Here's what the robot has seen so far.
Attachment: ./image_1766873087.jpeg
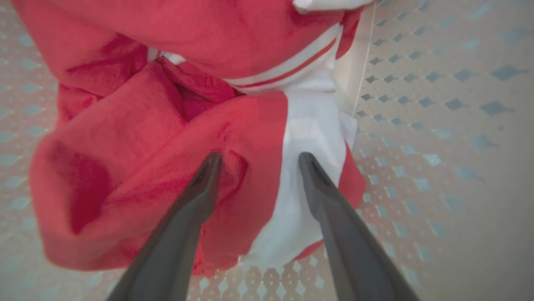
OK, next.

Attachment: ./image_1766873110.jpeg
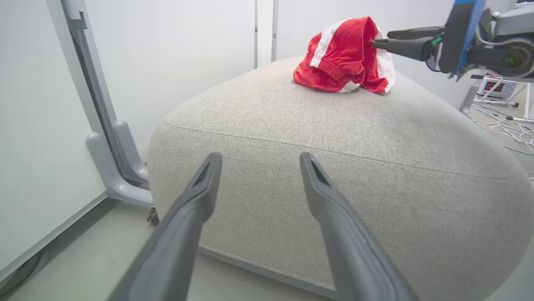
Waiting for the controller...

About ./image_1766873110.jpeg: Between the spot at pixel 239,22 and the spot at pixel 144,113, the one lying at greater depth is the spot at pixel 239,22.
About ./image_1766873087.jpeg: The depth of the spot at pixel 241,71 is 4.4 inches.
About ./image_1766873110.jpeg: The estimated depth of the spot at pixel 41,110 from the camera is 14.8 inches.
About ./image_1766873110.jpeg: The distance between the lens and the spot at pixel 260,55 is 56.1 inches.
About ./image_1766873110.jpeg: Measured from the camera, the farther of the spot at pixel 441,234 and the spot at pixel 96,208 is the spot at pixel 96,208.
